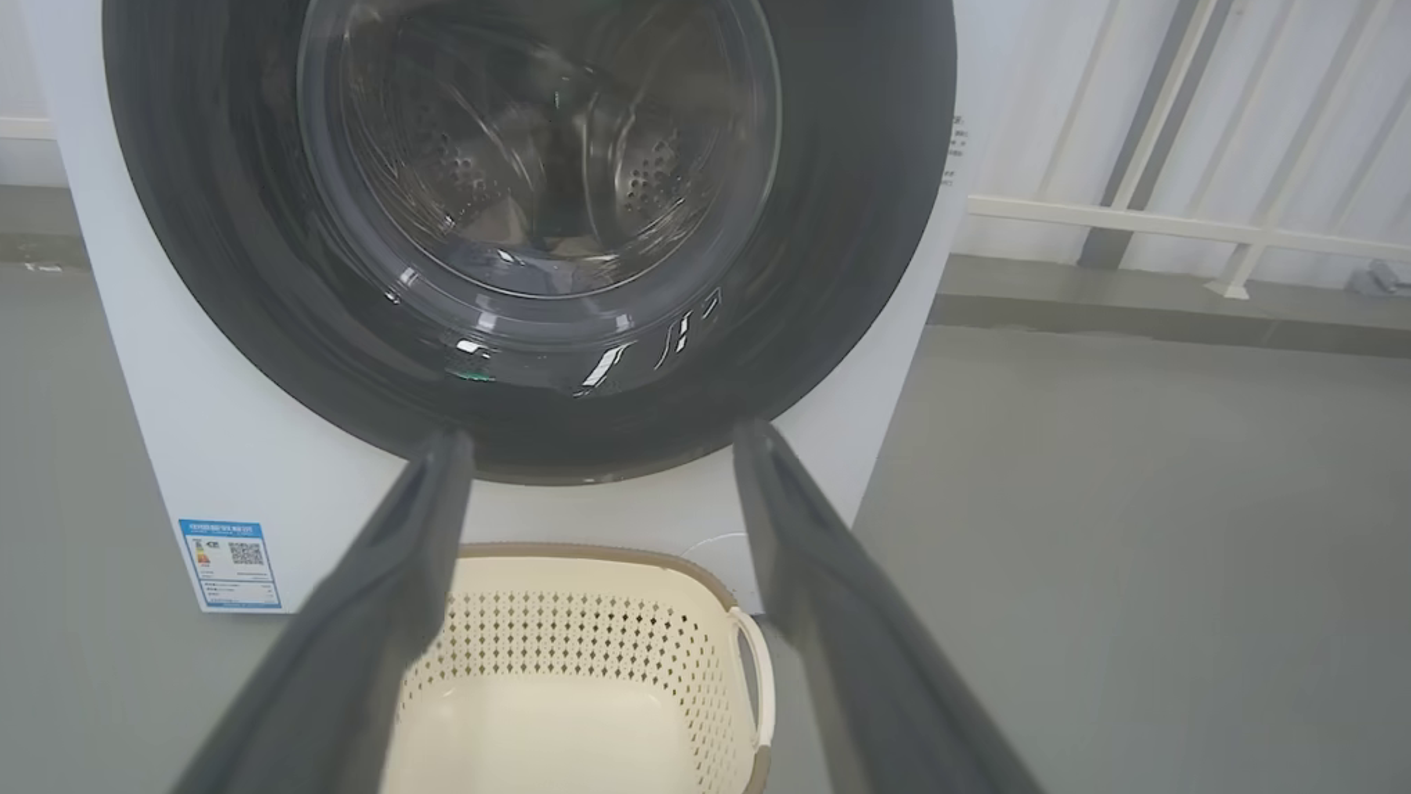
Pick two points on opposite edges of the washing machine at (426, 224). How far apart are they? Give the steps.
True size ≈ 59.7 cm
Opposite edges: (82, 224), (957, 224)
Size in the image = 957 - 82 = 875 px
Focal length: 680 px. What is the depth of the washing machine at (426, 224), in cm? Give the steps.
Depth = focal length × true size / size in the image = 680 × 59.7 / 875 = 46.4 cm
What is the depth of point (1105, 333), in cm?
146.4
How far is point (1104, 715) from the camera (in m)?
0.64
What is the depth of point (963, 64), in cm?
42.7
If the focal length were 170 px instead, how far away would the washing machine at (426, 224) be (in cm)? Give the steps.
Depth = focal length × true size / size in the image = 170 × 59.7 / 875 = 11.6 cm
